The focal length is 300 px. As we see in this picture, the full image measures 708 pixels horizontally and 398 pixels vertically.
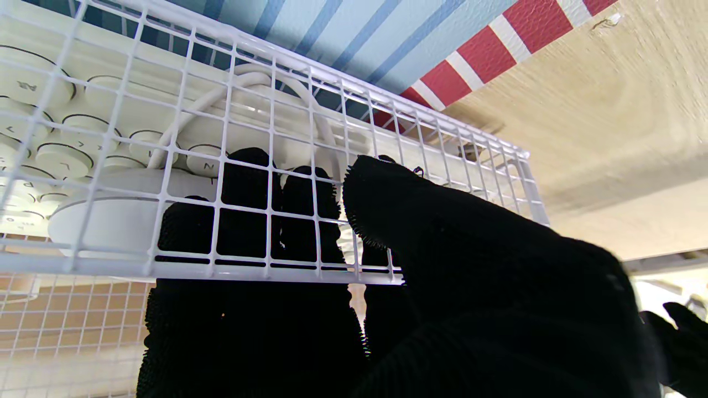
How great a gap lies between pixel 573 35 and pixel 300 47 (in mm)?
114

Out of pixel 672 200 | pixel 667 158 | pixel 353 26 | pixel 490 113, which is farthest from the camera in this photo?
pixel 672 200

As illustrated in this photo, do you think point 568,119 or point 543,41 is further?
point 568,119

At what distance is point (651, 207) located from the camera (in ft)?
1.18

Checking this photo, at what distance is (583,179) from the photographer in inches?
10.64

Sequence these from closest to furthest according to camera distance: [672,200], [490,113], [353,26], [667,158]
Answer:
1. [353,26]
2. [490,113]
3. [667,158]
4. [672,200]

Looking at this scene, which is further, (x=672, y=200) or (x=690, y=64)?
(x=672, y=200)

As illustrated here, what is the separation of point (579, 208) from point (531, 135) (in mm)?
225

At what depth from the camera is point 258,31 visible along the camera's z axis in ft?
0.38

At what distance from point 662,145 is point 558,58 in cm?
15.8

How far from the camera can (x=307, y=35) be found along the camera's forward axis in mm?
117

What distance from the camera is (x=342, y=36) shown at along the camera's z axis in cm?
11.8

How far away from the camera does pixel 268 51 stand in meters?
0.11

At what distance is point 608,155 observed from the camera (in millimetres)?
229

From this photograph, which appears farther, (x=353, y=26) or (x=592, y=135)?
(x=592, y=135)

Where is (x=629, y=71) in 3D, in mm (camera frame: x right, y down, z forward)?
(141, -64, 147)

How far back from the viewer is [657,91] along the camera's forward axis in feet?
0.53

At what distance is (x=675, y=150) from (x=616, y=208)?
15.9cm

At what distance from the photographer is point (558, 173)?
0.26m

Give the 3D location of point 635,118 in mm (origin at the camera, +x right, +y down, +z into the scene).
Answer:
(180, -51, 184)

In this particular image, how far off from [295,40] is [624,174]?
0.31 m

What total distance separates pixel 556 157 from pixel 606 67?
0.10 metres

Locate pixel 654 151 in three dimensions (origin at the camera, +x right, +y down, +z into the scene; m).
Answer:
(0.237, -0.037, 0.227)
